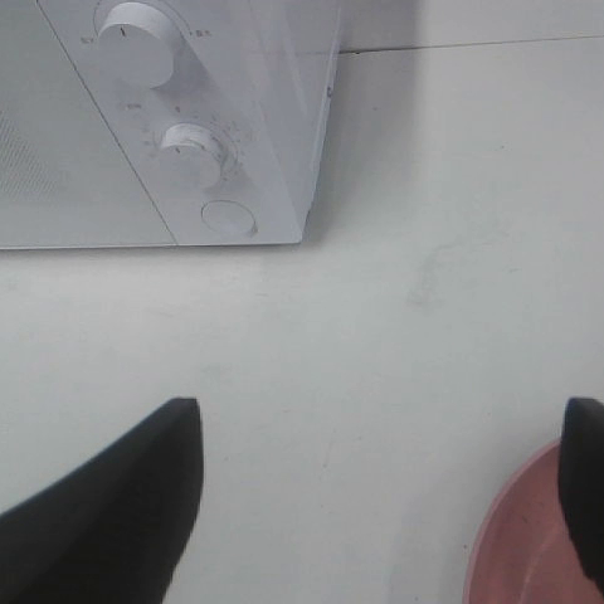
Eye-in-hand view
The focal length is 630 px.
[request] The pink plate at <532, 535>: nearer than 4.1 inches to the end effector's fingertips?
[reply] no
